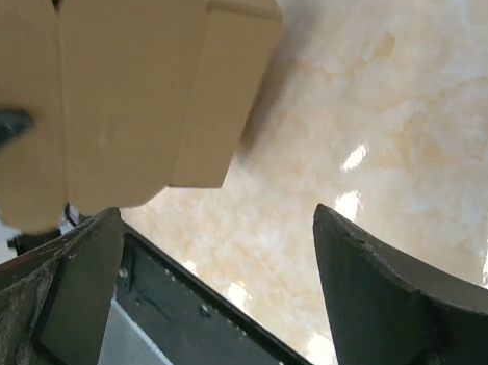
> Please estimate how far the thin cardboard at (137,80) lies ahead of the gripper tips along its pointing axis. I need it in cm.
13.2
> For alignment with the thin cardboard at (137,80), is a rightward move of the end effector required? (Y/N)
N
